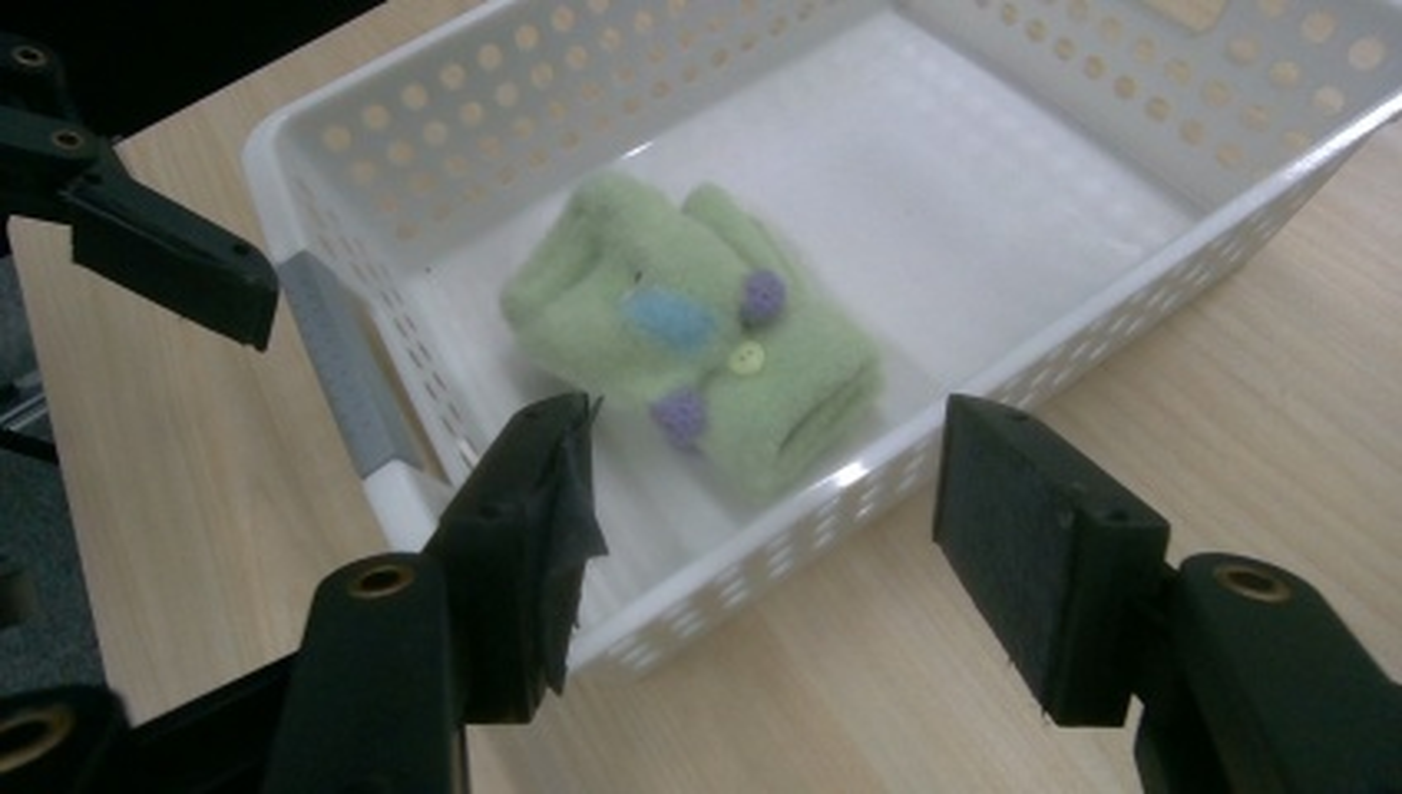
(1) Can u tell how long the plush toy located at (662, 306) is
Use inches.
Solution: ~4.5 in
